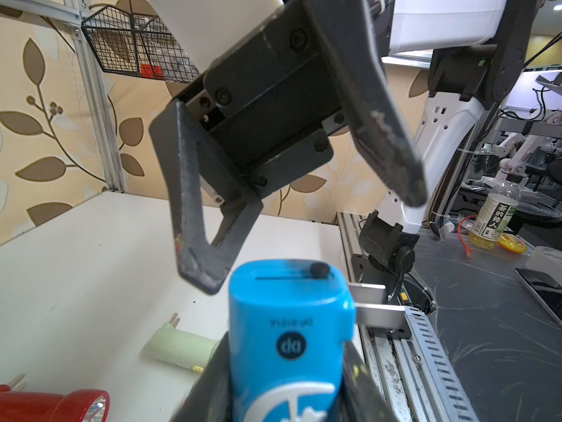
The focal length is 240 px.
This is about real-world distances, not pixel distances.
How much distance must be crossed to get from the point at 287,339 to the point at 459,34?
38.1 cm

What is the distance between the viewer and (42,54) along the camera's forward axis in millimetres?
548

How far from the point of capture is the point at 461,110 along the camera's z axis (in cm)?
32.0

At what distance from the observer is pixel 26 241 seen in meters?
0.500

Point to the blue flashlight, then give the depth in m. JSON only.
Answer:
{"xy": [288, 311], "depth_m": 0.062}

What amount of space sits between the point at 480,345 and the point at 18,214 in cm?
94.5

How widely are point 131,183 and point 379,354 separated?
0.842 meters

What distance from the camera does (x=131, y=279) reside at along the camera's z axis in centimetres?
43.7

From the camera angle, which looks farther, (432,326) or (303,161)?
(432,326)

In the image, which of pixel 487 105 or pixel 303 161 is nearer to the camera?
pixel 303 161

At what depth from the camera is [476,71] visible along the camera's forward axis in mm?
303

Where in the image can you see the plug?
[376, 306]

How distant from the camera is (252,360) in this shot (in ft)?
0.213

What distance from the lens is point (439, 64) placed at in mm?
342

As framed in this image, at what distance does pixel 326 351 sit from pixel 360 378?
0.014 meters

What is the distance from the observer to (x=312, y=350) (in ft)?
0.213

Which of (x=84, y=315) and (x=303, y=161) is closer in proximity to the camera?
(x=303, y=161)

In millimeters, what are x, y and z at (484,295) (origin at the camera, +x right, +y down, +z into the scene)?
(423, 163, 476)

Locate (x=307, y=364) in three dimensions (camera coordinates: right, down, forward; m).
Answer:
(0.007, 0.040, 0.065)
